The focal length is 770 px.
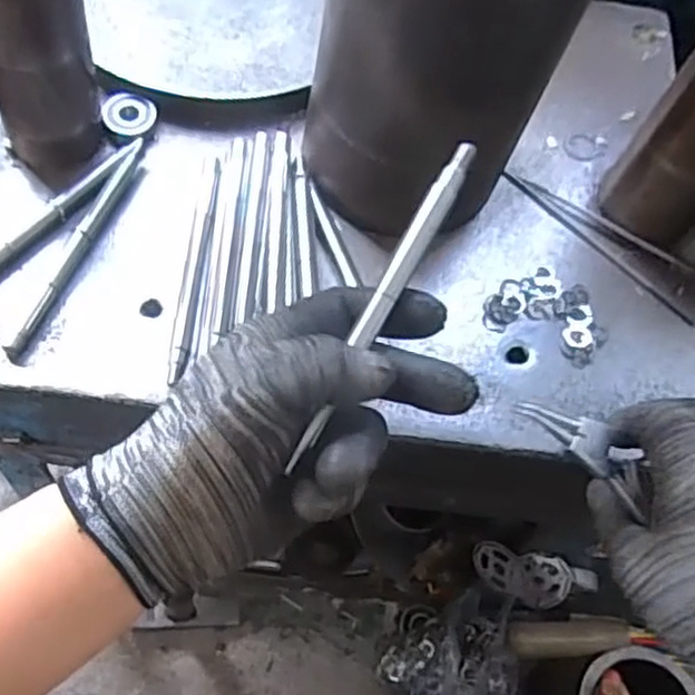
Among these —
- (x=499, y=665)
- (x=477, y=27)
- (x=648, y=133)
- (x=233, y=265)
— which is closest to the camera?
(x=477, y=27)

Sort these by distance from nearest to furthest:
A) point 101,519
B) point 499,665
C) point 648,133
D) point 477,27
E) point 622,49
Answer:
point 101,519 → point 477,27 → point 648,133 → point 622,49 → point 499,665

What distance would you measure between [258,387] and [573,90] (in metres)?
0.417

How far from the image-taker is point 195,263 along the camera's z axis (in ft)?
1.574

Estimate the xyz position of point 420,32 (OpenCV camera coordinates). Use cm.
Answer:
(3.0, -14.5, 39.6)

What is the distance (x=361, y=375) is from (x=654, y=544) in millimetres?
179

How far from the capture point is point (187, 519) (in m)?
0.284

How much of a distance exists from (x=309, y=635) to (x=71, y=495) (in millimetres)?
581

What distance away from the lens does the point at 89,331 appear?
0.453m

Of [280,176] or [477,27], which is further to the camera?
[280,176]

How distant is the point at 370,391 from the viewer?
1.022 feet

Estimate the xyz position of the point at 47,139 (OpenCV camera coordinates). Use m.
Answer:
(-0.188, -0.126, 0.477)

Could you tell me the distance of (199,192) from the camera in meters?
0.503

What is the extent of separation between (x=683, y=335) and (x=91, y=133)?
39.9 centimetres

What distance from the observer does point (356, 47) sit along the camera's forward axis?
1.386 ft

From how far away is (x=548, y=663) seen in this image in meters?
0.822

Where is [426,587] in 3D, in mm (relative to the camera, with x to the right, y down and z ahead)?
(80, 261, 815)

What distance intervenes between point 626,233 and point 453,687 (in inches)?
17.60

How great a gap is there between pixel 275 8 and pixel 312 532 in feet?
1.531

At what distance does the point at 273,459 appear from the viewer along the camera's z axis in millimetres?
291

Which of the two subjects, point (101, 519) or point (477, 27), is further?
point (477, 27)

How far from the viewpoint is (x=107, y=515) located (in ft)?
0.912
